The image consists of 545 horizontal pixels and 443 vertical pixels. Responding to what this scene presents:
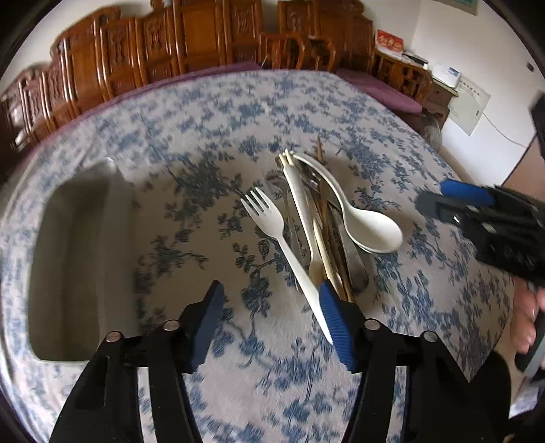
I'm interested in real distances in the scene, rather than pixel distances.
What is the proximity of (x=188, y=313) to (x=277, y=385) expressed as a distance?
0.098 m

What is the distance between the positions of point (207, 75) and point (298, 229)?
1.003 meters

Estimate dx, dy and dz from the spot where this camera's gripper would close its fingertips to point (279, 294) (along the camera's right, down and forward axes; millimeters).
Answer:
(6, 16, 35)

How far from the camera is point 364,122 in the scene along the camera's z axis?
34.0cm

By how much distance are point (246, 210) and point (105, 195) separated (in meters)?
0.191

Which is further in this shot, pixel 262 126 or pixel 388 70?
pixel 388 70

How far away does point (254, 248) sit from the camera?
0.613 ft

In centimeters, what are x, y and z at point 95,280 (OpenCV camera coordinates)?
(-18.0, 5.0, 15.3)

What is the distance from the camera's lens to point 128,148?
0.269 meters

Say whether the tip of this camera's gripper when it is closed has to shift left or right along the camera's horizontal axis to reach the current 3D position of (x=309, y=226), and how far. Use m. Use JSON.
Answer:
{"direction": "right", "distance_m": 0.033}

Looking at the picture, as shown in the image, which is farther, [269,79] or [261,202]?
[269,79]

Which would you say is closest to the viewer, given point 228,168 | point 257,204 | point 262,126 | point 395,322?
point 395,322

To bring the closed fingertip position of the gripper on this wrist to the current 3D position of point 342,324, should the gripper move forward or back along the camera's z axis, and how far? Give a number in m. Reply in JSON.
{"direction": "back", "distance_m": 0.052}

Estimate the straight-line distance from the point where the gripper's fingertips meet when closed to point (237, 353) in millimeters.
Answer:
64

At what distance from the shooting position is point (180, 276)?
6.61 inches

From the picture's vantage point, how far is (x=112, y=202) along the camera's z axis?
0.490ft

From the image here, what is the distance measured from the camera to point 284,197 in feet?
0.724

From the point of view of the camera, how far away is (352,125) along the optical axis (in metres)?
0.324

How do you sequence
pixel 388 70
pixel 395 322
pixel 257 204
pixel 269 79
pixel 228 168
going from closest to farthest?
1. pixel 395 322
2. pixel 257 204
3. pixel 228 168
4. pixel 269 79
5. pixel 388 70

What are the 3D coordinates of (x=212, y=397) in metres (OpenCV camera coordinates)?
(-0.045, 0.124, 0.117)

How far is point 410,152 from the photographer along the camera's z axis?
302 mm

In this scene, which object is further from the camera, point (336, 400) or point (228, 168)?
point (228, 168)

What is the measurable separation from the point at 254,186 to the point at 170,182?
10.3 centimetres

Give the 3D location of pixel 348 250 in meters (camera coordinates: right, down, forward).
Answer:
(0.072, 0.017, 0.189)

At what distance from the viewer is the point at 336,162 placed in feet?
0.851

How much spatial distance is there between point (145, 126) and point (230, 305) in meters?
0.358

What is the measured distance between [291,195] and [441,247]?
0.201 meters
